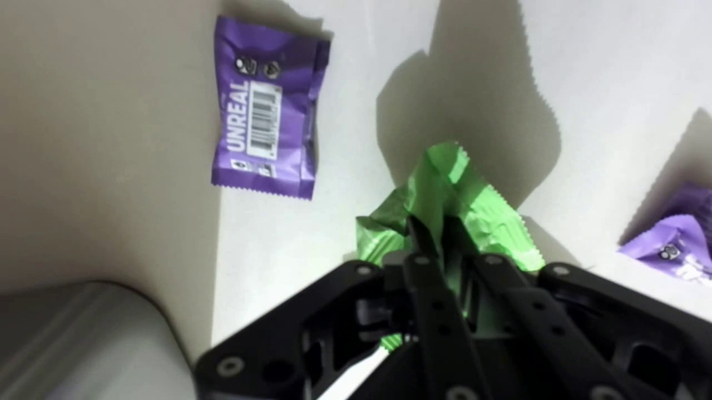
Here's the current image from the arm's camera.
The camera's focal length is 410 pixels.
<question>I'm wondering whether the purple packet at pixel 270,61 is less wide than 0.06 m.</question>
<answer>Yes.</answer>
